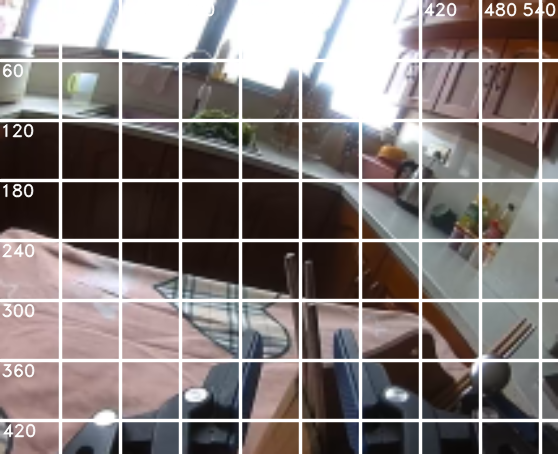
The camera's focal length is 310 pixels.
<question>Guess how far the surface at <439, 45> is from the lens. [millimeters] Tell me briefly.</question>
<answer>Somewhere near 1176 millimeters.</answer>
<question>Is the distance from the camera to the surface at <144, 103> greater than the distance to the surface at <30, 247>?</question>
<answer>Yes</answer>
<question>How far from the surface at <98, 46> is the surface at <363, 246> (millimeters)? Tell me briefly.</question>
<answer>About 1876 millimeters.</answer>
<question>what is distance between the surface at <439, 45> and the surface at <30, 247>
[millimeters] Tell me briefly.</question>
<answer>approx 1690 millimeters</answer>
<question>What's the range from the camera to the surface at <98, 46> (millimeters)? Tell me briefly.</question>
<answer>Maybe 1419 millimeters.</answer>
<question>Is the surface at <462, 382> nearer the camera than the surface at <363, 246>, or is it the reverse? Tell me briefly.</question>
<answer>That's the surface at <462, 382>.</answer>
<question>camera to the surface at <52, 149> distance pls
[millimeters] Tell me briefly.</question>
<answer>Looks like 983 millimeters.</answer>
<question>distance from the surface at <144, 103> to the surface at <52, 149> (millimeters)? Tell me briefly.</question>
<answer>Somewhere around 609 millimeters.</answer>
